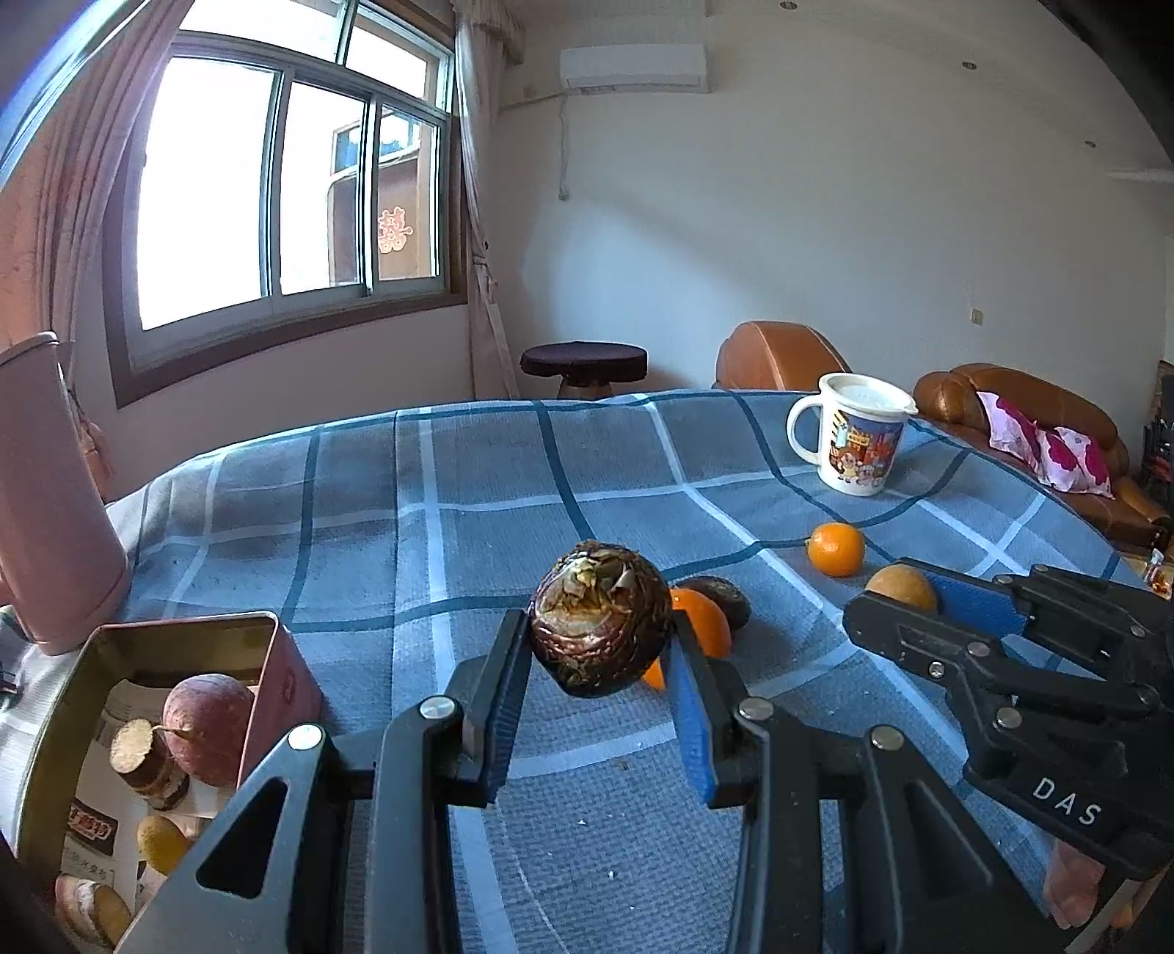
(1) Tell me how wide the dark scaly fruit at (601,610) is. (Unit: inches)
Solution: 1.4 in
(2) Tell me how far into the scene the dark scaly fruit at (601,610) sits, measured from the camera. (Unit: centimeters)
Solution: 10.3 cm
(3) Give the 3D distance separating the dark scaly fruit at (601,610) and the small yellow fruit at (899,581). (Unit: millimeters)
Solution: 98 mm
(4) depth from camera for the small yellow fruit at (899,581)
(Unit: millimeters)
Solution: 119 mm
